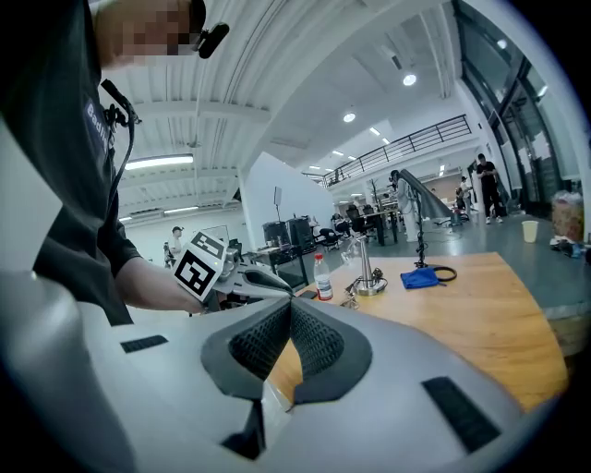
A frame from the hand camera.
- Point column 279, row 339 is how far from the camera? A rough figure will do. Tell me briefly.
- Approximately 0.1 m.
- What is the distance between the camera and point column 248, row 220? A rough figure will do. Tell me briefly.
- Maybe 3.3 m.
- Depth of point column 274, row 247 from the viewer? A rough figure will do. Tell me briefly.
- 2.3 m.
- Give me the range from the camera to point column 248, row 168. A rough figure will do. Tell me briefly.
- Depth: 3.0 m.
